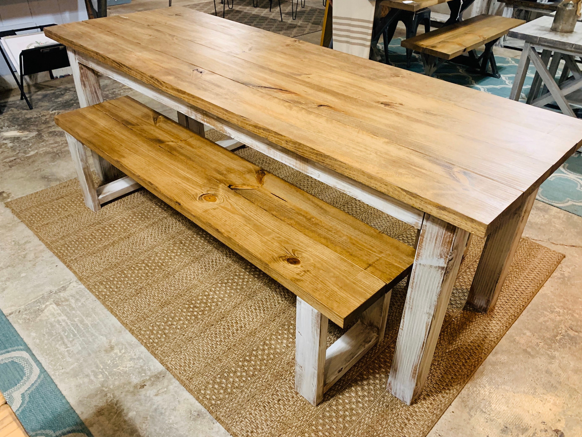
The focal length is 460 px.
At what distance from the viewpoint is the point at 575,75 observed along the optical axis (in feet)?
10.8

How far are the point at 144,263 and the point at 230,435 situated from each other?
3.04ft

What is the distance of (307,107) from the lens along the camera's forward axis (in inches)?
57.4

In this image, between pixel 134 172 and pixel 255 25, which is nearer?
pixel 134 172

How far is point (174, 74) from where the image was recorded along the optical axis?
5.57 feet

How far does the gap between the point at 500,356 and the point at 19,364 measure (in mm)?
1712

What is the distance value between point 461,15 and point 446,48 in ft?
8.16

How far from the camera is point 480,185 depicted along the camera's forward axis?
1092mm

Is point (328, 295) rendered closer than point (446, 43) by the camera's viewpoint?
Yes

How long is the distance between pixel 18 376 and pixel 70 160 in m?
1.64

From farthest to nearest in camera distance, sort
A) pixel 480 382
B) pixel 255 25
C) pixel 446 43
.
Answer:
pixel 255 25 > pixel 446 43 > pixel 480 382

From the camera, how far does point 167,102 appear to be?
1840 millimetres

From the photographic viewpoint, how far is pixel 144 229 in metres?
2.27

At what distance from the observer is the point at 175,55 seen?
188 cm

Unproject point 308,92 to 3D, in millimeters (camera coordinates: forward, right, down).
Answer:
(1560, 59, -428)

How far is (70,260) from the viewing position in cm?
208

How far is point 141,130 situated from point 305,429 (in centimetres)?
142

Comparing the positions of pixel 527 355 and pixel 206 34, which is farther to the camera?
pixel 206 34

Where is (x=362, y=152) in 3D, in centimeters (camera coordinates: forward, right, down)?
(122, 19, -17)

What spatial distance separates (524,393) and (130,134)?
6.04 feet

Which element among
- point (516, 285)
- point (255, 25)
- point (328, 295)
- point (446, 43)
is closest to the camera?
point (328, 295)

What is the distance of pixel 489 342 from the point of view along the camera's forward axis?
1.71 m

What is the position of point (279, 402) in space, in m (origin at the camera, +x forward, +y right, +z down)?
(1.50, -0.04, 0.59)
